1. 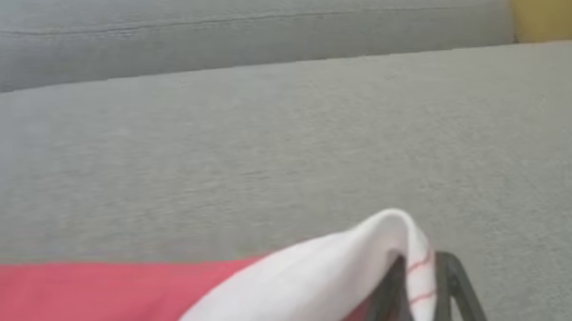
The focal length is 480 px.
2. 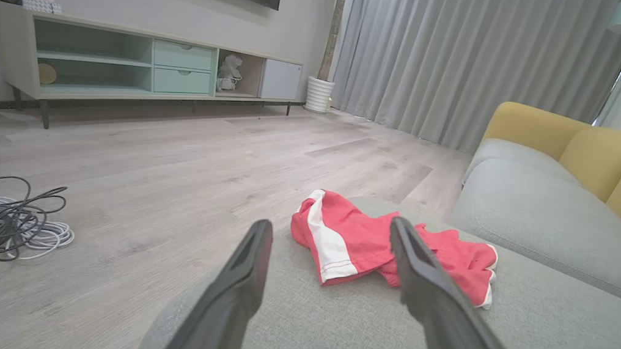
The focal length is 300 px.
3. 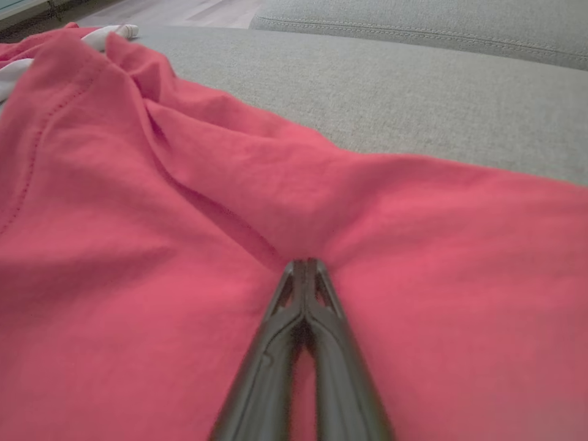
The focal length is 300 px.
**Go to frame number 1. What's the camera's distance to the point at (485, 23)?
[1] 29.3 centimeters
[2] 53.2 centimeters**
[2]

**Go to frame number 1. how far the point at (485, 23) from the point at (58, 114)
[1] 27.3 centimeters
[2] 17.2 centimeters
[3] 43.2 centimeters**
[3]

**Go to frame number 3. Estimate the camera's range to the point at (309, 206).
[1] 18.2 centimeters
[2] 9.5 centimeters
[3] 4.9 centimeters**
[2]

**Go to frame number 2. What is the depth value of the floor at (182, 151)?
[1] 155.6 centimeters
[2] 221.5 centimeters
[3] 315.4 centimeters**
[1]

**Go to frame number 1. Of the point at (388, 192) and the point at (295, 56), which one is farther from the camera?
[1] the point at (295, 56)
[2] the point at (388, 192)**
[1]

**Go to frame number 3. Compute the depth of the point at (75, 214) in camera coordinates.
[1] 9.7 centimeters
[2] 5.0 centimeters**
[1]

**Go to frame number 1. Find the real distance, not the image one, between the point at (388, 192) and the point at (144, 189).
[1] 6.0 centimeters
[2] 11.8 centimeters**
[2]

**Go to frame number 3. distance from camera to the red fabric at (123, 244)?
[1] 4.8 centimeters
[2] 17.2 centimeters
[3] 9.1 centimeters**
[3]

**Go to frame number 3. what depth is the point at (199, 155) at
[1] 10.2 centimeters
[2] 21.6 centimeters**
[1]

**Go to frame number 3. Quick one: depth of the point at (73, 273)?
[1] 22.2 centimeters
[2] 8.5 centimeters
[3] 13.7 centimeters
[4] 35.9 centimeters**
[2]

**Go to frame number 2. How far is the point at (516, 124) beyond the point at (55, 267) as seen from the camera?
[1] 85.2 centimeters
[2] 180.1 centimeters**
[2]

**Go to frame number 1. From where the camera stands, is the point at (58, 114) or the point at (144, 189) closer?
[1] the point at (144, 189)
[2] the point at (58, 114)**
[1]

